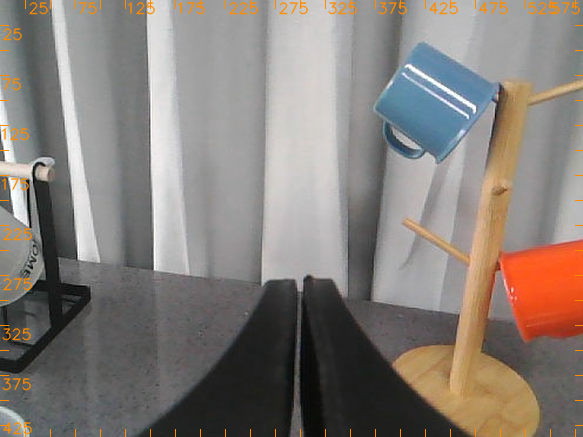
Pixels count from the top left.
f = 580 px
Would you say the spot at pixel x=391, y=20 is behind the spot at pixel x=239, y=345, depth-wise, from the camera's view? yes
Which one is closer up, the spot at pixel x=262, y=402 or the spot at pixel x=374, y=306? the spot at pixel x=262, y=402
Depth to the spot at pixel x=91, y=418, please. 49.7 centimetres
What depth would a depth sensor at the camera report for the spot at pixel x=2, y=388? 52.6 centimetres
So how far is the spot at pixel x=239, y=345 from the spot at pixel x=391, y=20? 54.5 centimetres
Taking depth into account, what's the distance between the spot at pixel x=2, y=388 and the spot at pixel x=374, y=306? 37.9 centimetres
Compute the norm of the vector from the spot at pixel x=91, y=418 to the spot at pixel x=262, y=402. 47.7 centimetres
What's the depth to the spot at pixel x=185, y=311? 64.7 centimetres
